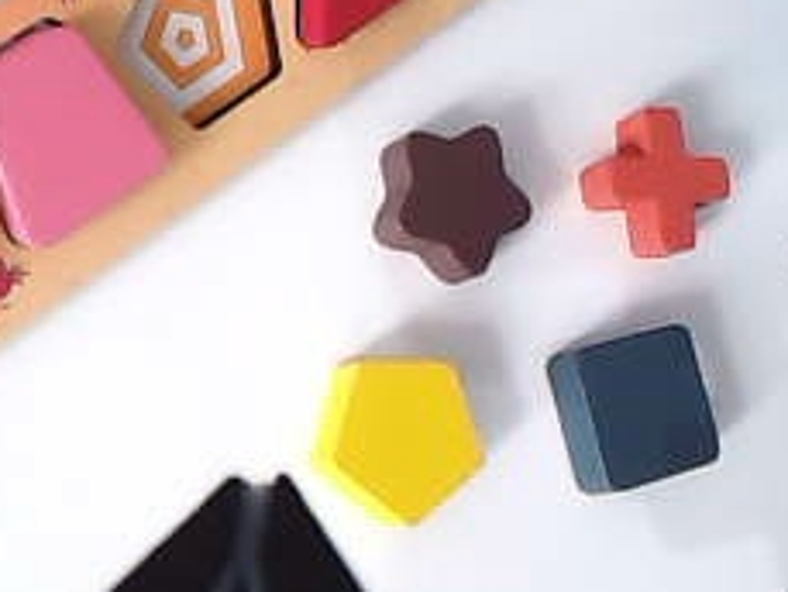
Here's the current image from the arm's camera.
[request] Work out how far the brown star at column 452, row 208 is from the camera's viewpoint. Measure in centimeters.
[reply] 33.2 cm
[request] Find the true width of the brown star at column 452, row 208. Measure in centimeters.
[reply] 3.3 cm
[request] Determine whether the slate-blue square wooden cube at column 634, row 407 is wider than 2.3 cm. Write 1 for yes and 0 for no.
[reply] 1
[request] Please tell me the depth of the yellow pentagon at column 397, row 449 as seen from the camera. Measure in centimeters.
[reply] 31.7 cm
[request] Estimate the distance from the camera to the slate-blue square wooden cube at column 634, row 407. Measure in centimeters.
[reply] 34.3 cm
